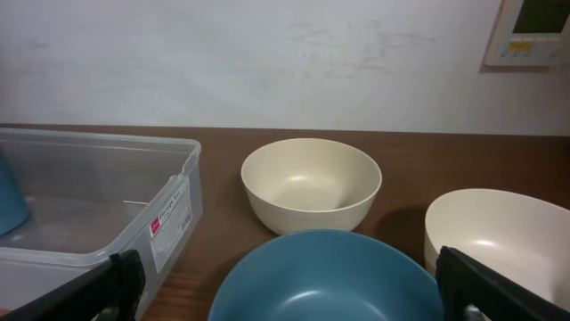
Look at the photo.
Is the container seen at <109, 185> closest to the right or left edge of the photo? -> Left.
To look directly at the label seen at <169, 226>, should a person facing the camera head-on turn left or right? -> Right.
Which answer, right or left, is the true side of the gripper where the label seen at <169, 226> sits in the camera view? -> Left.
